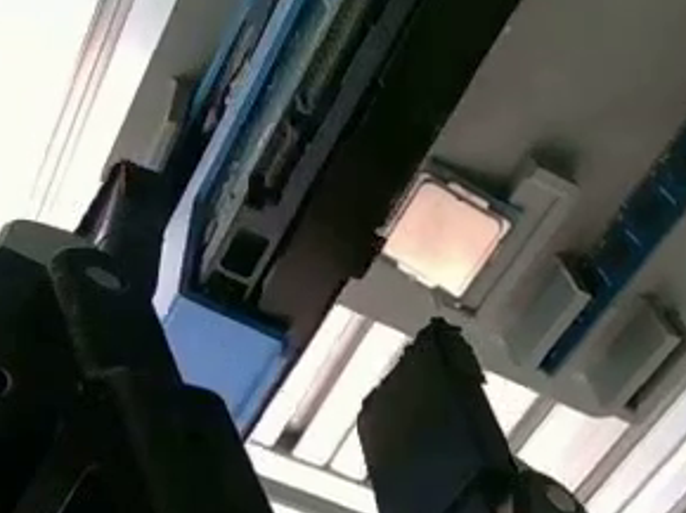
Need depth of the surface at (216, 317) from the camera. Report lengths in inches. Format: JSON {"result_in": 6.0}
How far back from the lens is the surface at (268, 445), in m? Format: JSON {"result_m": 0.366}
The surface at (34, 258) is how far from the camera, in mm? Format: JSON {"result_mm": 109}
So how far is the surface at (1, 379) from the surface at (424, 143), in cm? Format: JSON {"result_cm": 7.4}
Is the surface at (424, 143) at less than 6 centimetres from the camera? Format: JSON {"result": false}
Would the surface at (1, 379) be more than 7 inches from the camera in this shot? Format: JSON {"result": false}
